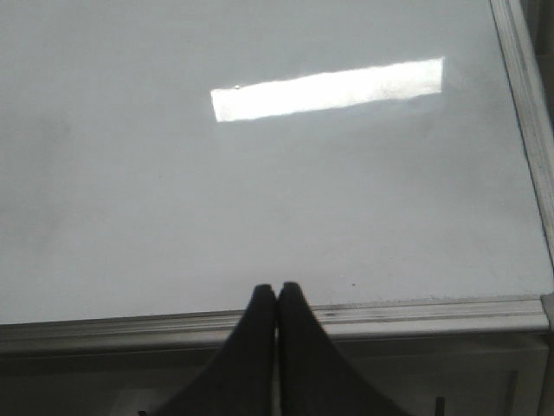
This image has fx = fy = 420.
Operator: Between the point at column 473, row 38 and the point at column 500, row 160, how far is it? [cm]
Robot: 9.1 cm
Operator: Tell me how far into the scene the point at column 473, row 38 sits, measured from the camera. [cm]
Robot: 29.7 cm
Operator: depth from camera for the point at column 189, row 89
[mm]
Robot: 308 mm
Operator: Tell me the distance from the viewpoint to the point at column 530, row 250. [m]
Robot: 0.256 m
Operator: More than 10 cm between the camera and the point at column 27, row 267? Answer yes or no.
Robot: Yes
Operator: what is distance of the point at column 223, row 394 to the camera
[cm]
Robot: 6.7 cm
